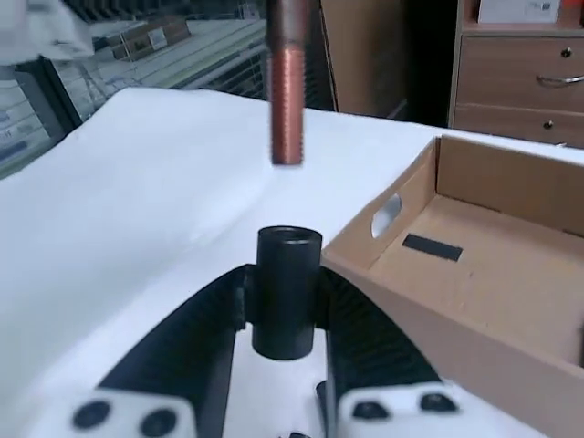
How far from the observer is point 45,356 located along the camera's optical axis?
0.33m

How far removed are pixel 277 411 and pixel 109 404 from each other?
0.22 metres

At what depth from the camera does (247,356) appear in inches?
12.10

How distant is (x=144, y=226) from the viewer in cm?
45.4

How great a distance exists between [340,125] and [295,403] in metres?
0.40

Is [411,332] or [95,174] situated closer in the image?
[411,332]

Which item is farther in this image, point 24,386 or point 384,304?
point 24,386

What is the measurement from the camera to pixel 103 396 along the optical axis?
7.6 cm

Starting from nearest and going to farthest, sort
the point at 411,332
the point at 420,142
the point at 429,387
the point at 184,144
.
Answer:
the point at 429,387 < the point at 411,332 < the point at 420,142 < the point at 184,144

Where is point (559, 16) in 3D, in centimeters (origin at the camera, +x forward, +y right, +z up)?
(124.8, 79.2, 61.7)

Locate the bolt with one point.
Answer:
(289, 92)

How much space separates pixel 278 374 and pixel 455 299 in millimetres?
146

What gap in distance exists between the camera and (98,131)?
67.7 centimetres

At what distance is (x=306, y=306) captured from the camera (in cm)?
13.1

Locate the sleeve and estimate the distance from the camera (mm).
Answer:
[286, 274], 127 mm

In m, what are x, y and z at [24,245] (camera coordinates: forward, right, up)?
(0.457, -0.305, -0.030)

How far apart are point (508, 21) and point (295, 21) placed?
1.47 meters

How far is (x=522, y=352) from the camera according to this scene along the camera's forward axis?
8.47 inches

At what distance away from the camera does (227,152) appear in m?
0.56
